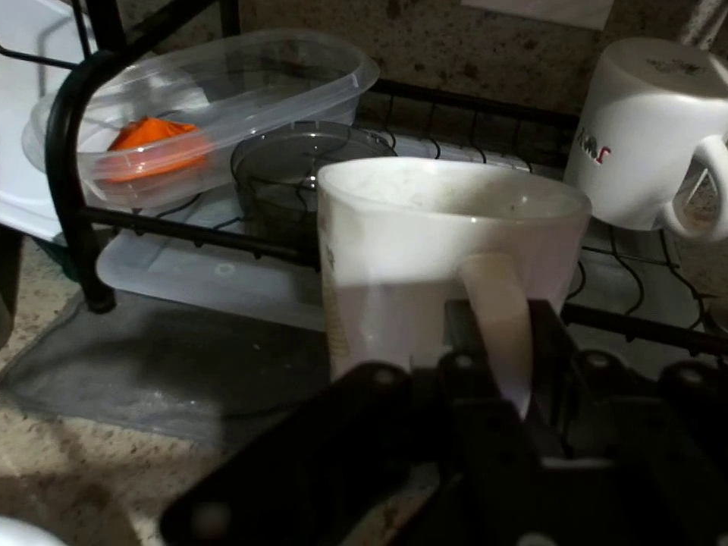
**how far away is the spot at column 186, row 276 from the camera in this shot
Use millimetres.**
about 342 millimetres

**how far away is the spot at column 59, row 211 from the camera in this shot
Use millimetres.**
about 321 millimetres

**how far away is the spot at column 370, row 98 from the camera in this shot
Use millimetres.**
about 495 millimetres

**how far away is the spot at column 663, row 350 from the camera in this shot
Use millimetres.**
about 316 millimetres

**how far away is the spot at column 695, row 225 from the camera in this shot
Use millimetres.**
about 359 millimetres

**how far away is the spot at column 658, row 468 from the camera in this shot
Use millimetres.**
about 83 millimetres

